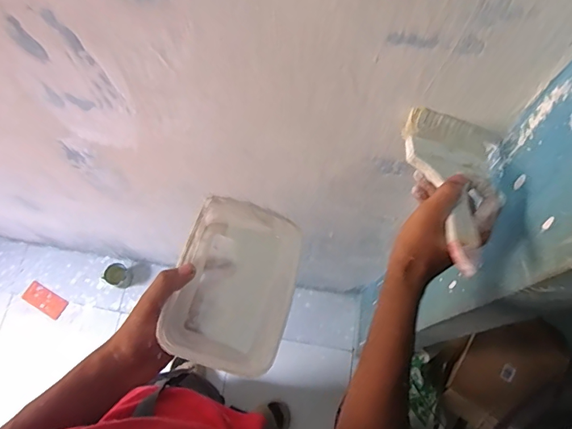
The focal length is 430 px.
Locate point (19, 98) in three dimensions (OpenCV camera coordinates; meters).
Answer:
(-0.543, -0.237, 0.877)

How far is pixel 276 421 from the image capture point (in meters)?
1.311

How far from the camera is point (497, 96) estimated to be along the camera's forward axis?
17.85 inches

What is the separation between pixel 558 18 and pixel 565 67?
0.204 feet

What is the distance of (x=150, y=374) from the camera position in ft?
1.408

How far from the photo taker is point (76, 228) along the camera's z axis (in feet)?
4.308

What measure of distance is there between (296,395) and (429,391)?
1.375 ft

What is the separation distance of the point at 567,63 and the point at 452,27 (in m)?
0.112

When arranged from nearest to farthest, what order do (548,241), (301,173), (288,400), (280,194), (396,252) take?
(548,241)
(396,252)
(301,173)
(280,194)
(288,400)

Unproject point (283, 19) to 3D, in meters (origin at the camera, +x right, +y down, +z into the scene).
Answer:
(-0.002, -0.180, 0.405)

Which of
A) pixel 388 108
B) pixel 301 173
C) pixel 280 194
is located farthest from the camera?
pixel 280 194

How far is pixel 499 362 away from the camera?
120.7cm

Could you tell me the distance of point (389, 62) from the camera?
42.9 cm

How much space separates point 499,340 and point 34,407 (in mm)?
1174

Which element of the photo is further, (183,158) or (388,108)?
(183,158)

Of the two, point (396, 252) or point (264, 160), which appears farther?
point (264, 160)

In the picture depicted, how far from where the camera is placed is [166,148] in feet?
2.327

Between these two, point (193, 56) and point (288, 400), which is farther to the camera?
point (288, 400)

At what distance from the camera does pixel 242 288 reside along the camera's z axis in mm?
474

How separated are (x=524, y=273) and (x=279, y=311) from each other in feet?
0.790

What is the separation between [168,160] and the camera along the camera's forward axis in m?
0.757

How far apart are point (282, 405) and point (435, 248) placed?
105.3cm

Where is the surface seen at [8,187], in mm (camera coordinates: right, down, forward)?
(-727, -71, 1122)
